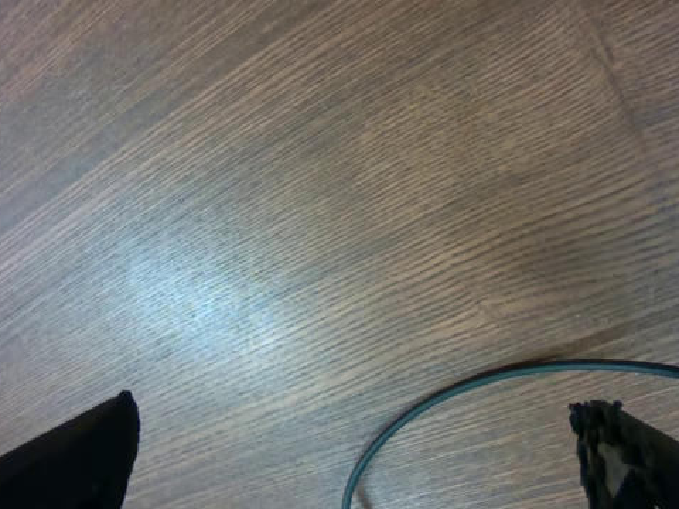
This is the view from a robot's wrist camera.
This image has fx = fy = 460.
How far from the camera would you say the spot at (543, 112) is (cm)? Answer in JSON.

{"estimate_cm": 16.9}

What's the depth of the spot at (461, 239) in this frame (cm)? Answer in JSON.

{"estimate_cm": 18.3}

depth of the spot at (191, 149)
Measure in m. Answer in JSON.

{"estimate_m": 0.220}

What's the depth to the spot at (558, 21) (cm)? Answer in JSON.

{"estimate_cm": 16.5}

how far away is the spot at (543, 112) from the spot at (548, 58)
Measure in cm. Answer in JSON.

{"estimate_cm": 2.0}

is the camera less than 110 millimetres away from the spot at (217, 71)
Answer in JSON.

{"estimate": false}

